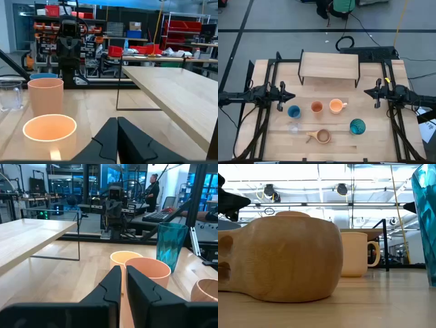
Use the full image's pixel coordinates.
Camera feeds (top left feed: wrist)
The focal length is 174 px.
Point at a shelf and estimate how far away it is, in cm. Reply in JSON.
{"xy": [189, 99], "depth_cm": 27.7}
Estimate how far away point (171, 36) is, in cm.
463.2
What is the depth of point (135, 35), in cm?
454.4
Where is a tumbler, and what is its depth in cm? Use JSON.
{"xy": [45, 96], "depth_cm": 35.3}
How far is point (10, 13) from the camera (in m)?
4.537
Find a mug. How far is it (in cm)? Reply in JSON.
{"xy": [50, 134], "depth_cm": 32.2}
